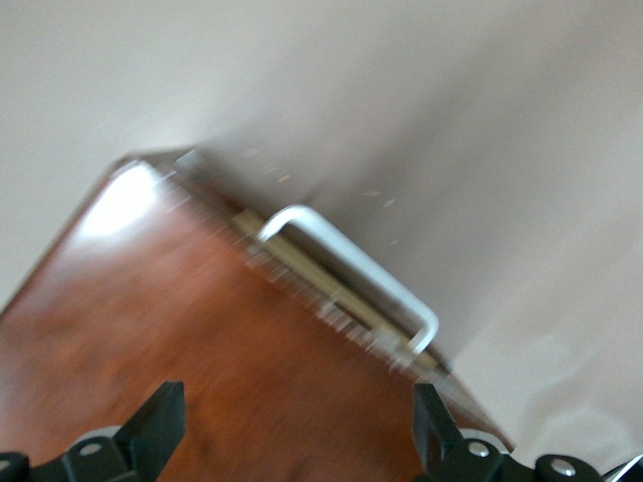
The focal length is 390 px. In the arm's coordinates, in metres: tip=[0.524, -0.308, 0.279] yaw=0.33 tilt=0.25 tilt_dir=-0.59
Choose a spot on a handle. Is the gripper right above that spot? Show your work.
Handle: pixel (297, 215)
Where the gripper would land: (287, 312)
Offset right in the image ≈ 0.014 m
Offset up in the image ≈ 0.045 m
Image right, in the arm's axes = (cos(yaw), sin(yaw)) = (cos(0.33), sin(0.33)) = (0.946, 0.324)
Image up, in the arm's axes = (-sin(yaw), cos(yaw)) = (-0.324, 0.946)
Move = offset right * image right + offset up * image up = 0.014 * (0.946, 0.324) + 0.045 * (-0.324, 0.946) = (-0.001, 0.047) m
Goal = tip + move = (0.524, -0.308) + (-0.001, 0.047) = (0.523, -0.261) m
Distance to move = sqrt((-0.001)^2 + 0.047^2) = 0.047 m
Lined up (within 0.02 m)? 0.047 >= 0.02, so no
